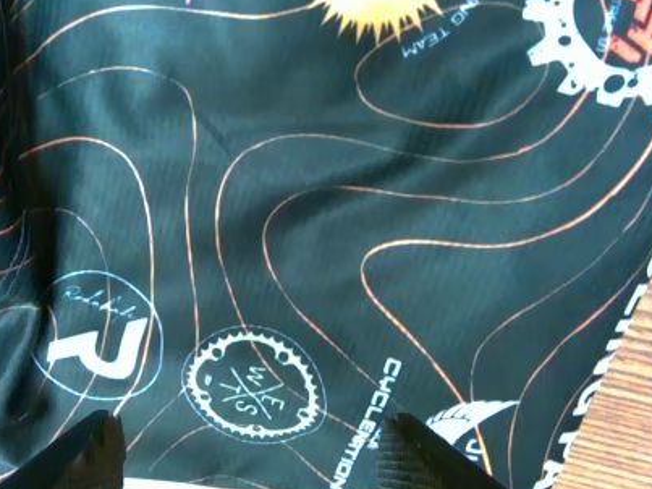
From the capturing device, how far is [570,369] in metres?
0.16

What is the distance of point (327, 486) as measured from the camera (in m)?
0.18

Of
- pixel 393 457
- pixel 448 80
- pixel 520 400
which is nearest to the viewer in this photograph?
pixel 393 457

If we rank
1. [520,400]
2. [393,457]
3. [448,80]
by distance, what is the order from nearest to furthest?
[393,457] → [448,80] → [520,400]

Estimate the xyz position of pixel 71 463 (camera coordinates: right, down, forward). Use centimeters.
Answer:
(-3.5, 3.0, 6.7)

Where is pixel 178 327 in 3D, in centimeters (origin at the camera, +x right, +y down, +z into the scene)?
(-4.5, 2.6, 15.7)

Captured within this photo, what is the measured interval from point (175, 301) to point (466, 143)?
92mm

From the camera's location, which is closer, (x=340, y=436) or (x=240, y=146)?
(x=240, y=146)

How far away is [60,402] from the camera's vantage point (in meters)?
0.16

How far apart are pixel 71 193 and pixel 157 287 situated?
38mm

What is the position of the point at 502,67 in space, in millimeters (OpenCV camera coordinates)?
(41, -42, 132)

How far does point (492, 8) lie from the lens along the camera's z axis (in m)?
0.13

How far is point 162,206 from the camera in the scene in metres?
0.15

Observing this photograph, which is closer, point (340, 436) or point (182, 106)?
point (182, 106)

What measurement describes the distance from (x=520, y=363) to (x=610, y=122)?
0.07 m

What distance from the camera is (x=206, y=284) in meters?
0.15

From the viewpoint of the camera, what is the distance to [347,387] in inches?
6.23

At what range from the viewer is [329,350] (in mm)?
155

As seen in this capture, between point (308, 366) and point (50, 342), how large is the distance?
0.08 metres

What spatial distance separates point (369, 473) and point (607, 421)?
0.277 ft

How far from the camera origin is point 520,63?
133 mm

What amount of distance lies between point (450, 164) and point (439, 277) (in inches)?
1.20

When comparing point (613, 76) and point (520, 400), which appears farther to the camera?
point (520, 400)
